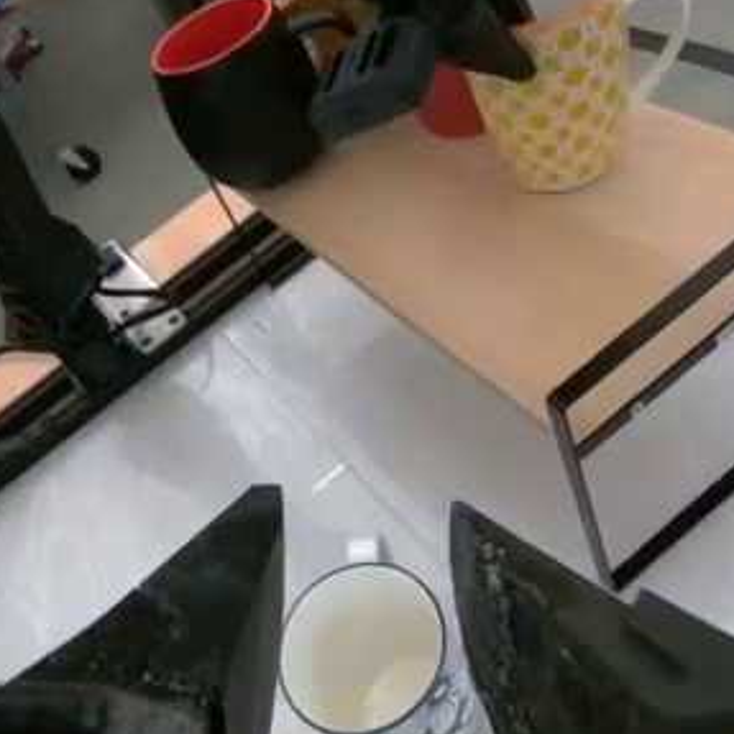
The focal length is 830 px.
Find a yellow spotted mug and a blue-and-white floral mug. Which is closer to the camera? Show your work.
Yellow spotted mug: pixel (558, 116), depth ~ 42.6 cm
Blue-and-white floral mug: pixel (377, 673), depth ~ 38.3 cm
Comparison: 38.3 < 42.6
Answer: blue-and-white floral mug
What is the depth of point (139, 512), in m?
0.649
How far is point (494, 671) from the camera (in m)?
0.087
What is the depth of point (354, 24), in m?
0.529
